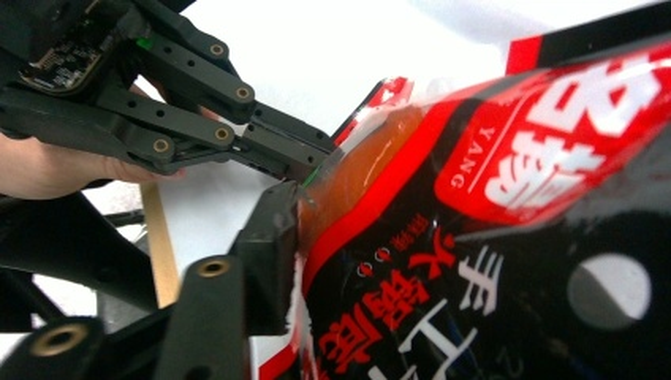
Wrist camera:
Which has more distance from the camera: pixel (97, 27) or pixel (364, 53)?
pixel (364, 53)

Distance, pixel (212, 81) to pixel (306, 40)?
about 9.5cm

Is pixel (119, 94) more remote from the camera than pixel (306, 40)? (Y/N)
N

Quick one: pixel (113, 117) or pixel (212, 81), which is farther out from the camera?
pixel (212, 81)

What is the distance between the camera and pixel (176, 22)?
about 14.4cm

